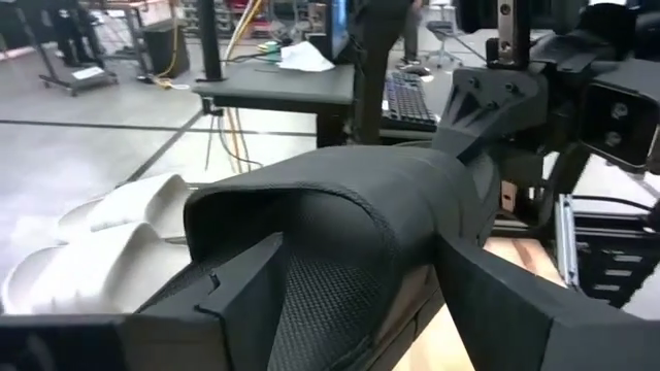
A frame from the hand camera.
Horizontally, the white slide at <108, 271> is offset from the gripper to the left.
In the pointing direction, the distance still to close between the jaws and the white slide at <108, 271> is 17.5 cm.
